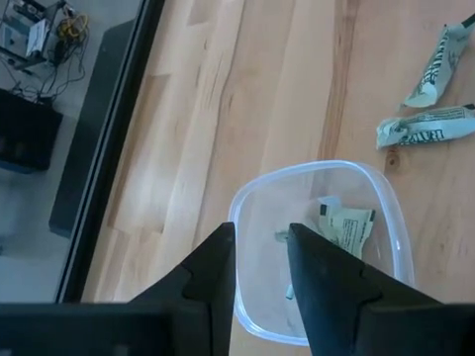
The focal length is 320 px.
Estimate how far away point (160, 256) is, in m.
0.286
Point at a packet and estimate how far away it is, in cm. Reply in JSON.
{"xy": [429, 89], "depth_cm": 17.4}
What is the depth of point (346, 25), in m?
0.231
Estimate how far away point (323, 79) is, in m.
0.232
